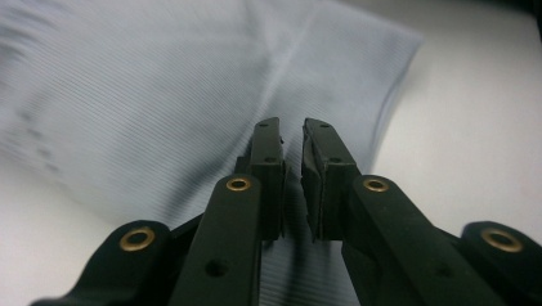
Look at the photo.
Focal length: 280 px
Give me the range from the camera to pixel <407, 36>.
127 mm
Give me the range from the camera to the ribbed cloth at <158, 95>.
106 mm
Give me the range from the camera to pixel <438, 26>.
173 mm
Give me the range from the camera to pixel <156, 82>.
107 mm
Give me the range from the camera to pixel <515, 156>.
130 mm
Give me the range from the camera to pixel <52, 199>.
133 mm
